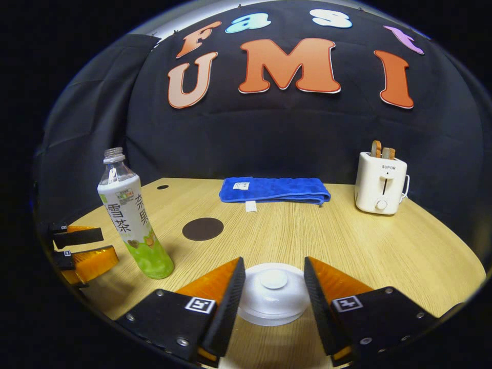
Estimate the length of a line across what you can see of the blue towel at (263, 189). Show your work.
Real size ≈ 34.8 cm
Edge pixels: (221, 188), (328, 192)
Apparent size = √((328 − 221)² + (192 − 188)²) = 107 px
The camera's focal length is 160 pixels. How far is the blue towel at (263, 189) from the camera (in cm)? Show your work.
Distance = focal length × real size ÷ apparent size = 160 × 34.8 ÷ 107 = 52.0 cm
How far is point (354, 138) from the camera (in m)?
0.524
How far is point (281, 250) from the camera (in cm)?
26.6
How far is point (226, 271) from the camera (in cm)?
11.2
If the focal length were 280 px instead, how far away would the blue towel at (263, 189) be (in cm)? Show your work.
Distance = focal length × real size ÷ apparent size = 280 × 34.8 ÷ 107 = 91.1 cm
